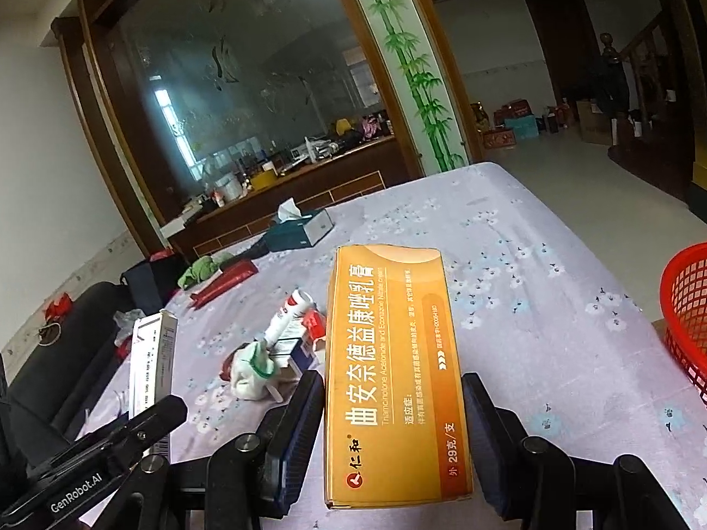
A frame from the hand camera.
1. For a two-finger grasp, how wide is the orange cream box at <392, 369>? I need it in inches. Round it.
Approx. 2 inches
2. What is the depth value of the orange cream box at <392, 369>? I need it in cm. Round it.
Approx. 11 centimetres
